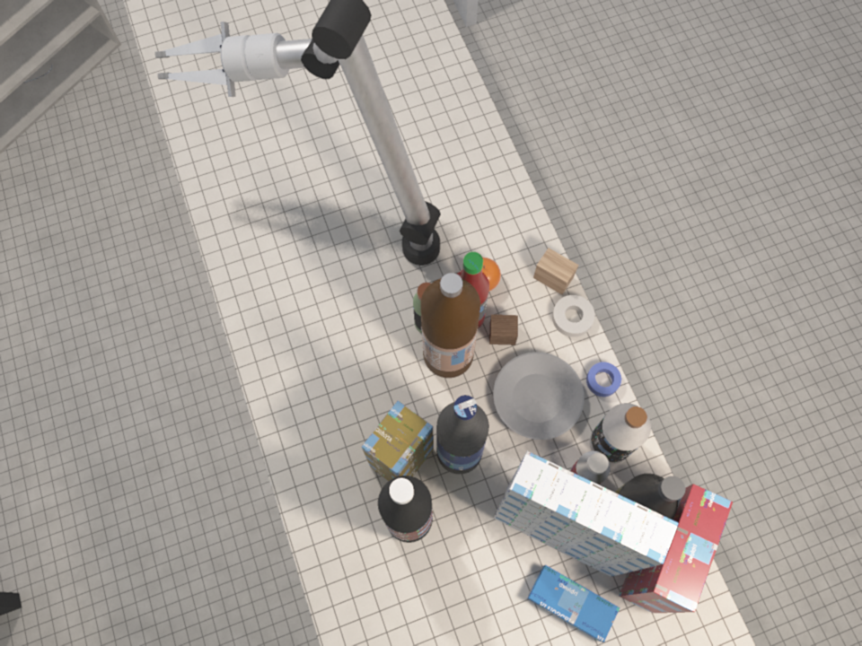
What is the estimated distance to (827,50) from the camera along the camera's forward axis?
2.37 meters

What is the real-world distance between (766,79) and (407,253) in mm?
1501

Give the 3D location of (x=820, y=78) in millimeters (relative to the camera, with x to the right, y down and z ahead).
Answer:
(1141, -717, 2339)

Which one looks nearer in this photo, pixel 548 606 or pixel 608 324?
pixel 548 606

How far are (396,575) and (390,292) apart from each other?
48.2 cm

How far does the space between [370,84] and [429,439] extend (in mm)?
525

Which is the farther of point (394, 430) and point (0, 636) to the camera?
point (0, 636)

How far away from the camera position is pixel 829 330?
2.07m

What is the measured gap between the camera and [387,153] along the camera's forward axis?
1152mm

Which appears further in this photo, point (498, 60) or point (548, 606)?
point (498, 60)

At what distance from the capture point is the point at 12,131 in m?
2.28

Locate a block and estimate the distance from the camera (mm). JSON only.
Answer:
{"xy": [555, 271], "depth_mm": 1375}

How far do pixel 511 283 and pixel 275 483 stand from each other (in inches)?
21.01

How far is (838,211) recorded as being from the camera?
7.174 feet

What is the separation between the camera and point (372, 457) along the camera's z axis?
1.18 metres

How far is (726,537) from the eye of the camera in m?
1.89

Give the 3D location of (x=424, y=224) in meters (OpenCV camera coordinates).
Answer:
(-0.011, -0.164, 1.330)

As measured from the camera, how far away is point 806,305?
2.09 metres
